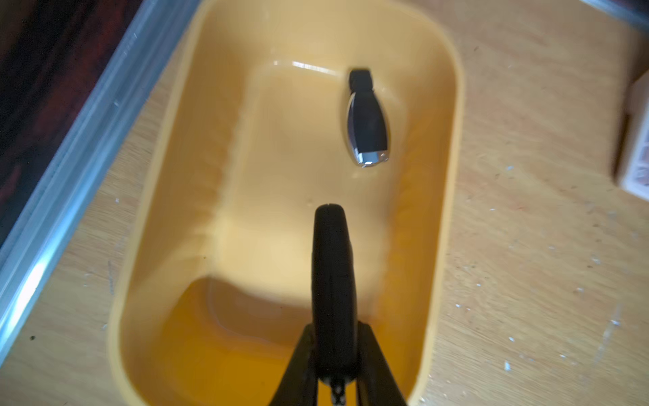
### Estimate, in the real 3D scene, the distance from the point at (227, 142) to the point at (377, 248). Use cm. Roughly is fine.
My estimate is 15 centimetres.

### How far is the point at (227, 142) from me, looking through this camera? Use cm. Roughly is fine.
It's roughly 18 centimetres from the lens.

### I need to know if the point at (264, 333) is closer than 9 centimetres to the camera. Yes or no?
no

